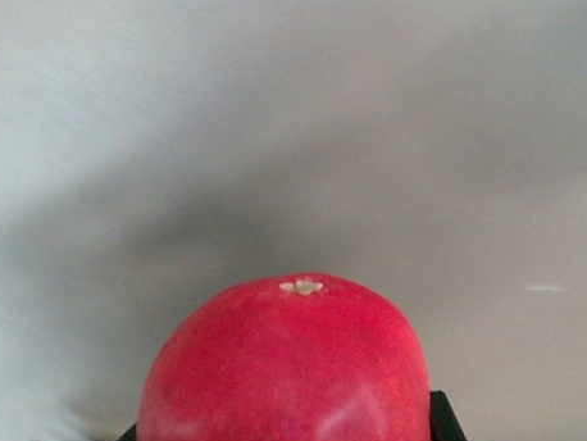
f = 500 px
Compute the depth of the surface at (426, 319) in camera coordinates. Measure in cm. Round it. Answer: The estimated depth of the surface at (426, 319) from the camera is 30 centimeters.
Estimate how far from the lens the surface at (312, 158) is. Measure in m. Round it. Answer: The estimated depth of the surface at (312, 158) from the camera is 0.26 meters.
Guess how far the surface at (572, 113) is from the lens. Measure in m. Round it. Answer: The range from the camera to the surface at (572, 113) is 0.22 meters.
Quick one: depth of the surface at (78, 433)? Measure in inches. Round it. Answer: The camera is separated from the surface at (78, 433) by 17 inches.
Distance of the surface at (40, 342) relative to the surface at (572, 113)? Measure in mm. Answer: As the crow flies, the surface at (572, 113) to the surface at (40, 342) is 372 millimeters.
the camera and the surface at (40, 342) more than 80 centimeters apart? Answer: nope
